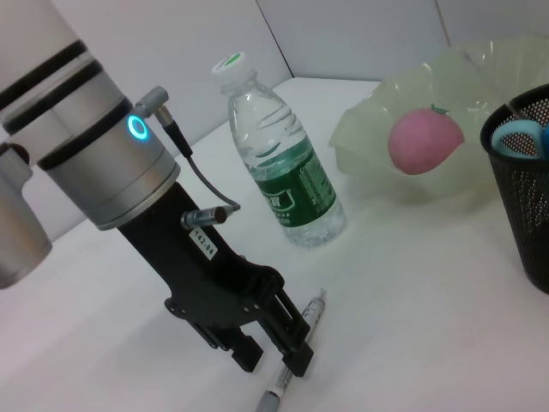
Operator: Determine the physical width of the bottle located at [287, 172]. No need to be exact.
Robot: 59 mm
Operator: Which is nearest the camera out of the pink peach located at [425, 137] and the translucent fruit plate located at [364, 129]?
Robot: the pink peach
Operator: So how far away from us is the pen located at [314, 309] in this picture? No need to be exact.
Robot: 403 mm
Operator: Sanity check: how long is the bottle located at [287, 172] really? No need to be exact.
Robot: 182 mm
